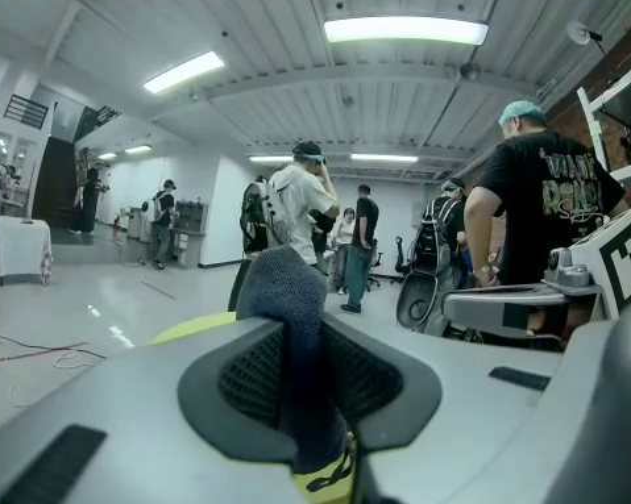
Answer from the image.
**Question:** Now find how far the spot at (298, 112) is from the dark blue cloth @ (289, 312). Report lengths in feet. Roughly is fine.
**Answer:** 12

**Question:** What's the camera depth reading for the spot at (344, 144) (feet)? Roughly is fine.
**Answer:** 13

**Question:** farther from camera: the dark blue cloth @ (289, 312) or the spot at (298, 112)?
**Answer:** spot at (298, 112)

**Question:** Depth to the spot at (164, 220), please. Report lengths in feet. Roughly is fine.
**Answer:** 10

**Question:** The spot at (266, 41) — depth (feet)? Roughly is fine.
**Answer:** 5

